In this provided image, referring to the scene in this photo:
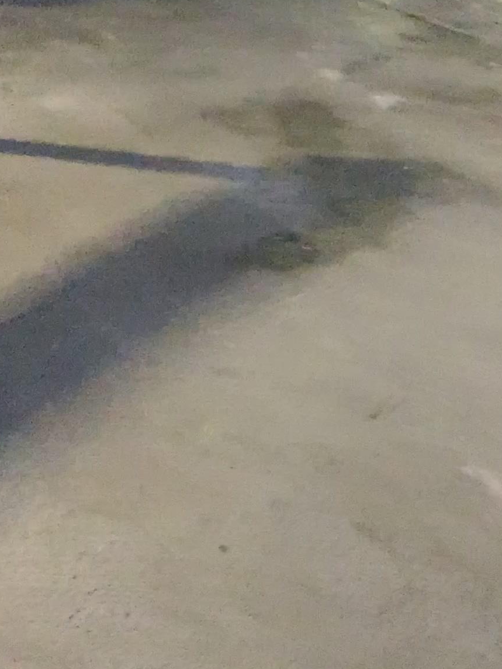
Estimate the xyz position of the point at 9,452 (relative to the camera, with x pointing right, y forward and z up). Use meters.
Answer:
(-0.50, 1.97, -0.25)

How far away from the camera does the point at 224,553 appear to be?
69.0 inches

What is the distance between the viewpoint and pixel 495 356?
7.52 feet

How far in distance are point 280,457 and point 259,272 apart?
29.7 inches

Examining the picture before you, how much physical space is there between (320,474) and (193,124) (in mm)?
1880

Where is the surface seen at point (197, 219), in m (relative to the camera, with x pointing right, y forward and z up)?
(-0.16, 2.82, 0.35)

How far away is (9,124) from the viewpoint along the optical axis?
3.35m

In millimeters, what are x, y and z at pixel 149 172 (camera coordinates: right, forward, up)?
(-335, 3072, 537)

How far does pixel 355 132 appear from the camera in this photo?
345 centimetres

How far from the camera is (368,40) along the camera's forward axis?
436 centimetres

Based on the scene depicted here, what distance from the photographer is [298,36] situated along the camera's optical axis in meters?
4.36

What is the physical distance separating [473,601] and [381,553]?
0.19 meters

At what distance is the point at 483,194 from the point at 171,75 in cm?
146

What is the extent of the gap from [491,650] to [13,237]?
1761mm

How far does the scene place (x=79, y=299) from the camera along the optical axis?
244 cm

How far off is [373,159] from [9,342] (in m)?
1.56

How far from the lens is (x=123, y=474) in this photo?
1918mm

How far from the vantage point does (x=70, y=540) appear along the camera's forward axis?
178 cm
